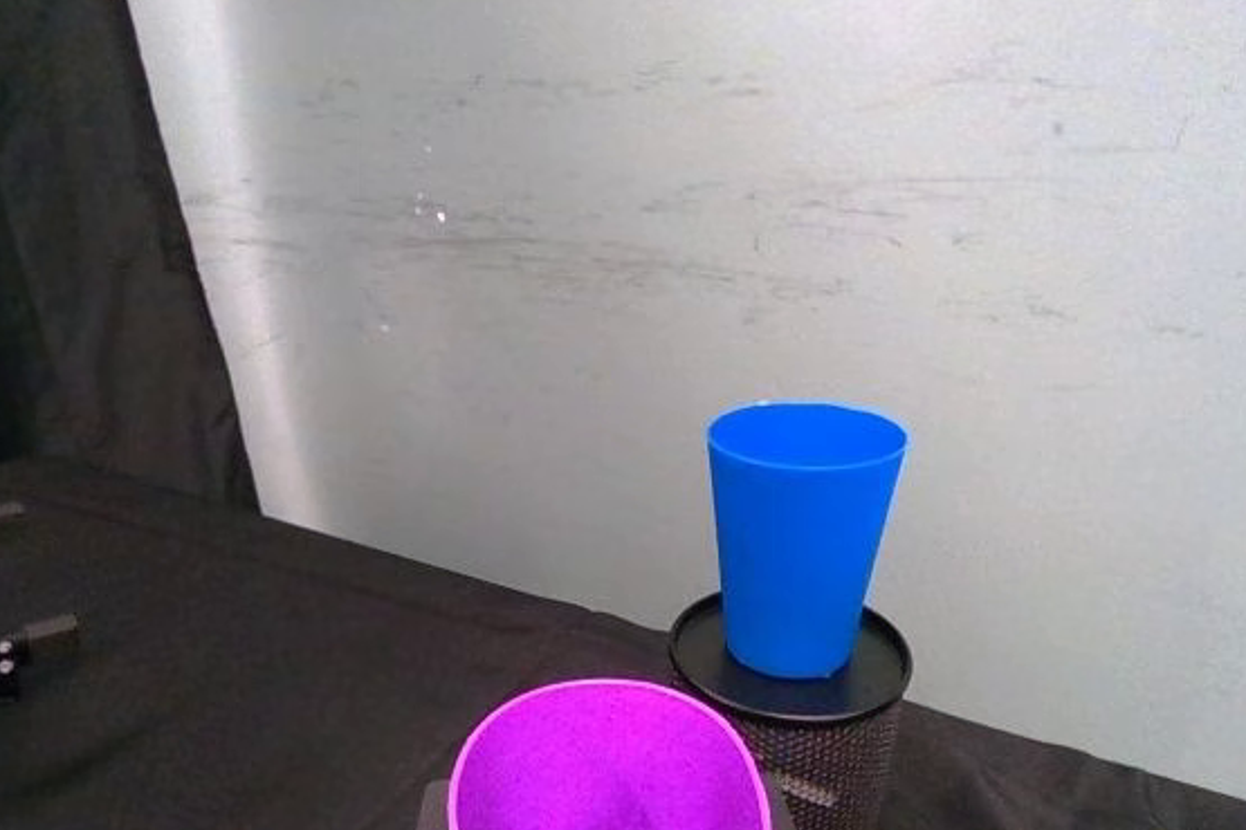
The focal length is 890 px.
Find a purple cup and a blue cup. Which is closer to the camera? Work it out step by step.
Purple cup: pixel (611, 826), depth ≈ 16.9 cm
Blue cup: pixel (804, 472), depth ≈ 26.1 cm
Comparison: 16.9 < 26.1
Closer to the camera: purple cup
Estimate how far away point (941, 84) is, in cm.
57.6
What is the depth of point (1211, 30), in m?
0.50
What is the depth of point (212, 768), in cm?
41.7
